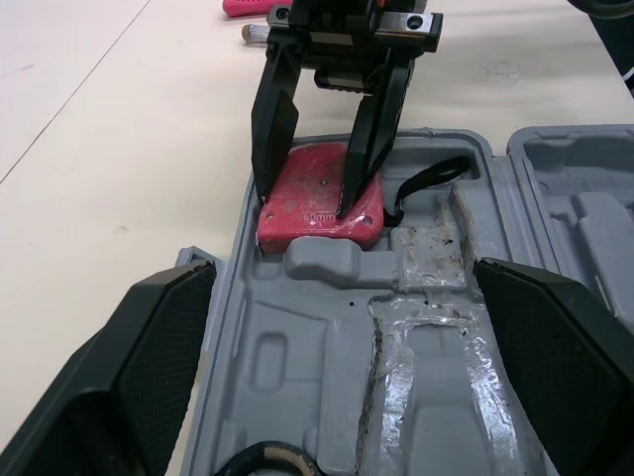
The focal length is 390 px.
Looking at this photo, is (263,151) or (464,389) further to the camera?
(263,151)

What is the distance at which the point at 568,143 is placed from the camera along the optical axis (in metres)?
0.186

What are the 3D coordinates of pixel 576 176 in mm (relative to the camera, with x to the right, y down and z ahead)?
(128, -32, 187)

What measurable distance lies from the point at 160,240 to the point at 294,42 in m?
0.131

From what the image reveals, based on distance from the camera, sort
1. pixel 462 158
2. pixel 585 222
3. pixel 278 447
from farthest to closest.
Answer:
1. pixel 462 158
2. pixel 585 222
3. pixel 278 447

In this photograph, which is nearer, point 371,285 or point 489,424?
point 489,424

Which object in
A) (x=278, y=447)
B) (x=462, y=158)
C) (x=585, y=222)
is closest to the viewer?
(x=278, y=447)

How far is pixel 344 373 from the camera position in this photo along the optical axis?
0.149 meters

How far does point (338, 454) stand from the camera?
13.1 centimetres

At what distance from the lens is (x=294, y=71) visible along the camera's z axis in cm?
19.9

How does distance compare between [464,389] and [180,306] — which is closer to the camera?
[180,306]

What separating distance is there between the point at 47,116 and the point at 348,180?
1.023 ft

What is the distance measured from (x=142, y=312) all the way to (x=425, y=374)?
0.373 ft

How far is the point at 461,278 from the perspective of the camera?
0.548 feet

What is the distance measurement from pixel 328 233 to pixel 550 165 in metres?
0.118

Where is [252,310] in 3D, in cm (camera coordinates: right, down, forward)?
(-2.7, 3.0, 17.1)

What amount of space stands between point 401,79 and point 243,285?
4.56 inches

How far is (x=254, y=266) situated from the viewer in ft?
0.600

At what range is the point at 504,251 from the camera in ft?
0.537

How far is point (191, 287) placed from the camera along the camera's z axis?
8.4 cm

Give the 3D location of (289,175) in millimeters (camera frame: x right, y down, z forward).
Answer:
(-13, -34, 201)

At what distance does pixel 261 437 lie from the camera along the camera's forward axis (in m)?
0.142

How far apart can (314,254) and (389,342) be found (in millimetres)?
50
